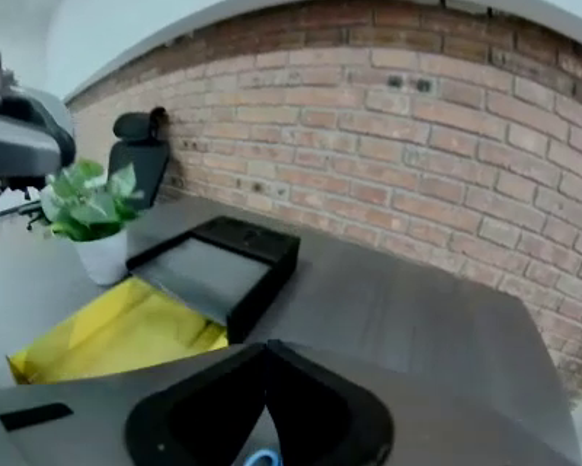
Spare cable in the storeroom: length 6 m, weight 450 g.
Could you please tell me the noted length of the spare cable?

6 m

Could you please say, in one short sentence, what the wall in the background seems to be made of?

The wall seems to be made of bricks.

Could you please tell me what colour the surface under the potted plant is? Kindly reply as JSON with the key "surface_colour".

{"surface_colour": "grey"}

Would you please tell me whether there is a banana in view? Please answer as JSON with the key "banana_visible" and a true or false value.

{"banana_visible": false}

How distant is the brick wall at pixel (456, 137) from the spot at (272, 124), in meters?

~0.505 m

